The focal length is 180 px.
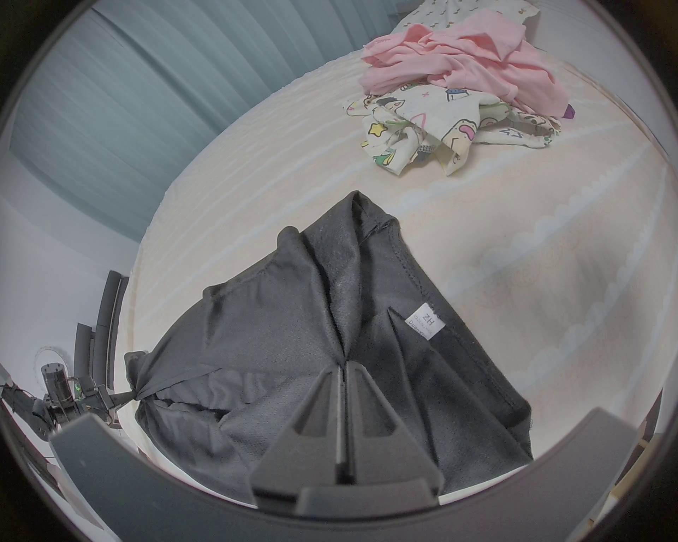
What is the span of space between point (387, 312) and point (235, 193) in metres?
0.327

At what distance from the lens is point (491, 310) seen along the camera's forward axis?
0.097 m

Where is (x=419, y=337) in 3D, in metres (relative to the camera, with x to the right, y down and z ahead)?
(0.049, 0.041, 0.103)

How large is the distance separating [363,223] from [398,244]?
32 millimetres

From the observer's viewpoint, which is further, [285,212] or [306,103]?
[306,103]

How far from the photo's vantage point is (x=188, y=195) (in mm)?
480

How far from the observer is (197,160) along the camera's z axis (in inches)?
29.29

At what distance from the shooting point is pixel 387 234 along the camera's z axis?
0.445 ft

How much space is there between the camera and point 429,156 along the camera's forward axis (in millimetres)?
154

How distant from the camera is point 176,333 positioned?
19.1 cm

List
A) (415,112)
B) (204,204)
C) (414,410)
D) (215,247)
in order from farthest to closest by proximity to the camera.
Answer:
1. (204,204)
2. (215,247)
3. (415,112)
4. (414,410)

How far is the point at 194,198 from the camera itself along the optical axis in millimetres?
421

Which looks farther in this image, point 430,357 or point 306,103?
point 306,103

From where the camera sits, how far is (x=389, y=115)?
0.148 metres

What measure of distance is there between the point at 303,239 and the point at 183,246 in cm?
34.2

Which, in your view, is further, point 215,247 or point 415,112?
point 215,247

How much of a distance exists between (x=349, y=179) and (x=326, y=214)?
6.3 cm

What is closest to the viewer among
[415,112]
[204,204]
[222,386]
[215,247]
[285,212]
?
[415,112]

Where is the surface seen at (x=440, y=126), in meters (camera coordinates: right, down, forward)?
(0.078, -0.112, 0.107)

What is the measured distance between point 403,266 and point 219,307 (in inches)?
7.63

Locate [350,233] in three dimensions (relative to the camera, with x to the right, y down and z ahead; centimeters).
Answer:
(0.9, -2.8, 13.7)

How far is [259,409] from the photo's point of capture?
118mm

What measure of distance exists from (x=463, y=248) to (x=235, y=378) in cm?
22.5
